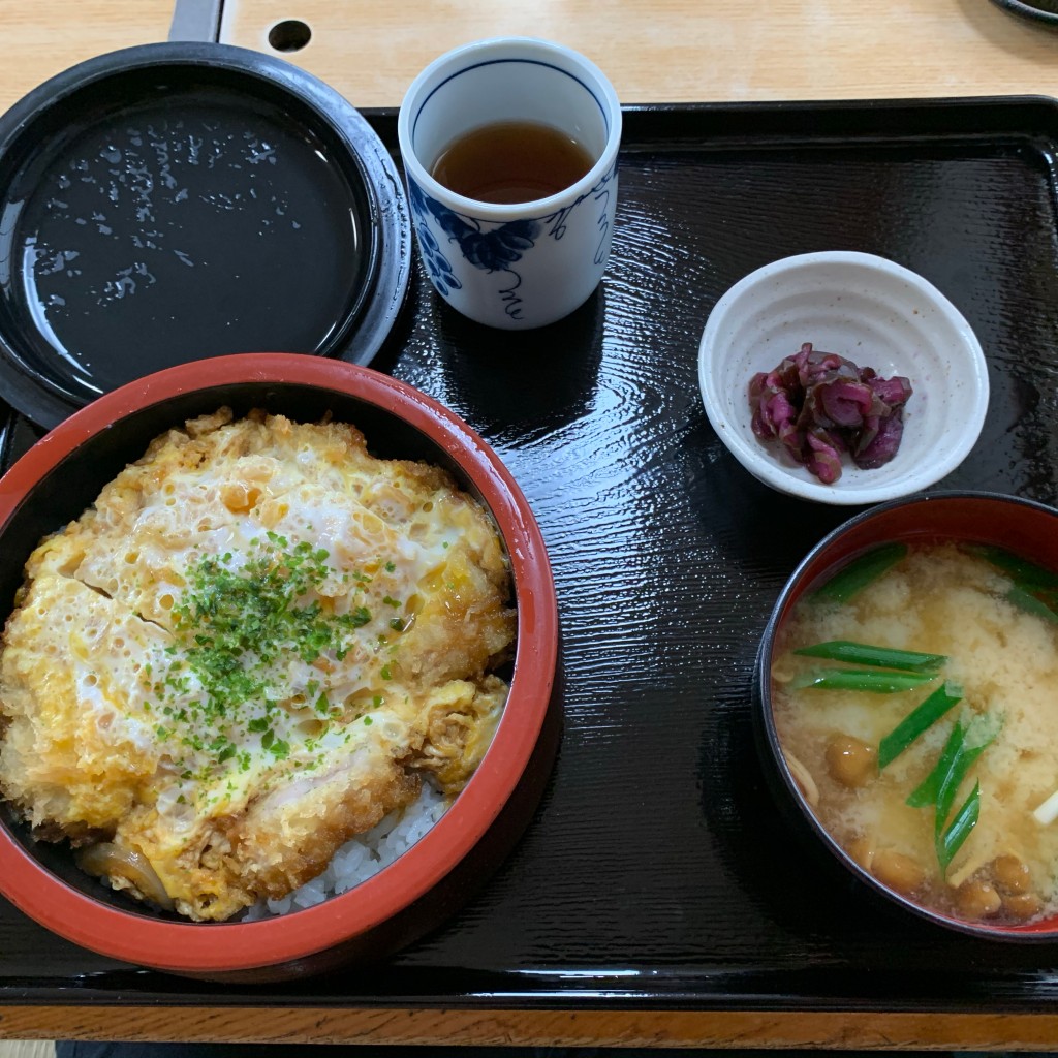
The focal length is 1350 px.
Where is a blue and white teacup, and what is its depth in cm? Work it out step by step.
Position in the image: (522, 234)
Edge pixels: (504, 37), (520, 327)
Size in pixels = √((520 − 504)² + (327 − 37)²) = 290 px
Actual size ≈ 9.3 cm
Depth = focal length × actual size ÷ size in pixels = 1350 × 9.3 ÷ 290 = 43.3 cm
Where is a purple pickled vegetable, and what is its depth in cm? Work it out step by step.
Position in the image: (830, 411)
Edge pixels: (749, 393), (901, 429)
Size in pixels = √((901 − 749)² + (429 − 393)²) = 156 px
Actual size ≈ 5.0 cm
Depth = focal length × actual size ÷ size in pixels = 1350 × 5.0 ÷ 156 = 43.3 cm
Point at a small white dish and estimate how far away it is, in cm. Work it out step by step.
Position in the image: (862, 336)
Edge pixels: (707, 322), (986, 409)
Size in pixels = √((986 − 707)² + (409 − 322)²) = 292 px
Actual size ≈ 9.7 cm
Depth = focal length × actual size ÷ size in pixels = 1350 × 9.7 ÷ 292 = 44.8 cm
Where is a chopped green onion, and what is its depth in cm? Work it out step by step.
Position in the image: (874, 656)
Edge pixels: (796, 650), (942, 663)
Size in pixels = √((942 − 796)² + (663 − 650)²) = 147 px
Actual size ≈ 4.4 cm
Depth = focal length × actual size ÷ size in pixels = 1350 × 4.4 ÷ 147 = 40.4 cm
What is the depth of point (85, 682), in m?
0.378
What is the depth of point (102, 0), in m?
0.529
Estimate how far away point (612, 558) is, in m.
0.439
